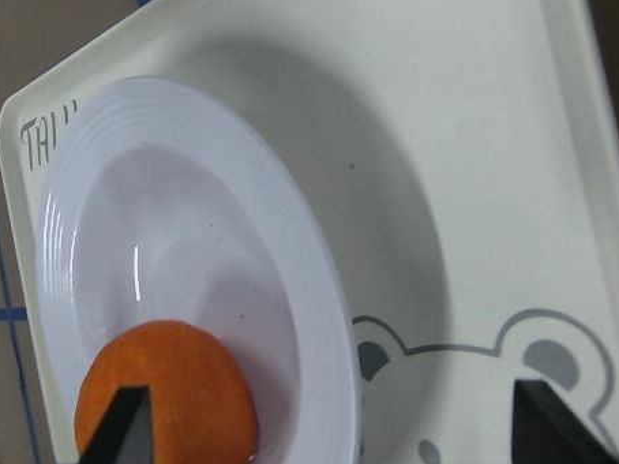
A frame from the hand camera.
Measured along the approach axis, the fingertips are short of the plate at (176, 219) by 16.0 centimeters.
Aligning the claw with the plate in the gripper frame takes 6.5 centimeters to the left and 1.7 centimeters up.
